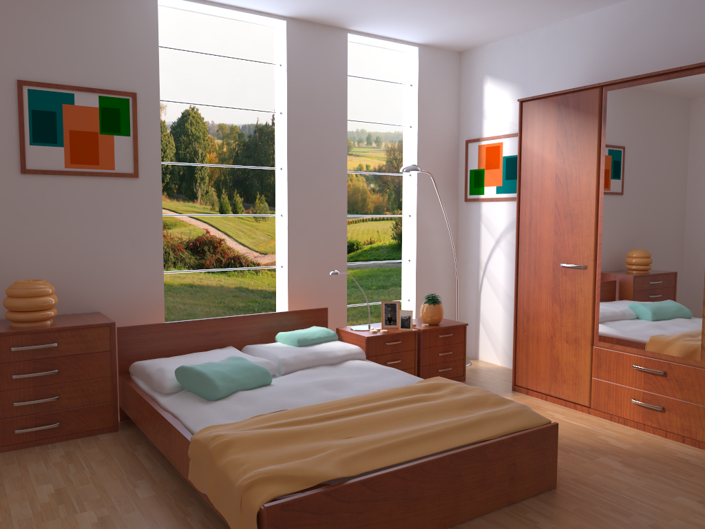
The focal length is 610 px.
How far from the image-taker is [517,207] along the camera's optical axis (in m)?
4.14

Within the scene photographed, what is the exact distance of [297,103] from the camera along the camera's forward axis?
4.36m

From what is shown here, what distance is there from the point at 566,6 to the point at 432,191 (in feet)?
5.61

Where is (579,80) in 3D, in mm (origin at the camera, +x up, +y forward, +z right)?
(1276, 4231, 1572)

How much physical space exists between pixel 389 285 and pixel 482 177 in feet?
7.45

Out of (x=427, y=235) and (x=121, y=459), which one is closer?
(x=121, y=459)

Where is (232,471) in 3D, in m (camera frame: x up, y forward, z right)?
(-0.74, 2.19, -0.43)

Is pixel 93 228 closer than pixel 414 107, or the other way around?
pixel 93 228

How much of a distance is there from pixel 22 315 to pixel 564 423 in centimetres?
307

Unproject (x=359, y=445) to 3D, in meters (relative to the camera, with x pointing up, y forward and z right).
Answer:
(-0.69, 2.33, 0.03)

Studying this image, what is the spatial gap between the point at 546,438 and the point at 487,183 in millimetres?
2723

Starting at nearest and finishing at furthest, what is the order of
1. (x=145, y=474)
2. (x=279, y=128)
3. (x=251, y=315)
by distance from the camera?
(x=145, y=474)
(x=251, y=315)
(x=279, y=128)

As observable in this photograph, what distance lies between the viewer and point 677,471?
2912 millimetres

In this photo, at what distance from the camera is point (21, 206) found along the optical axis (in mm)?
3447

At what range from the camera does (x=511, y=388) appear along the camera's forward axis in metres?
4.31

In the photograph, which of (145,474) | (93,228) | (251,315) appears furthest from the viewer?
(251,315)

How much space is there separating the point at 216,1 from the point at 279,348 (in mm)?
2276

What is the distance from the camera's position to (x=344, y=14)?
4216 millimetres

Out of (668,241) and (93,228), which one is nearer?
(668,241)

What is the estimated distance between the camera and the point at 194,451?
245cm

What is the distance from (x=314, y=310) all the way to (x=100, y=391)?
149 cm

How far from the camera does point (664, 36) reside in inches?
147

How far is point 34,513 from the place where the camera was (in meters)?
2.48
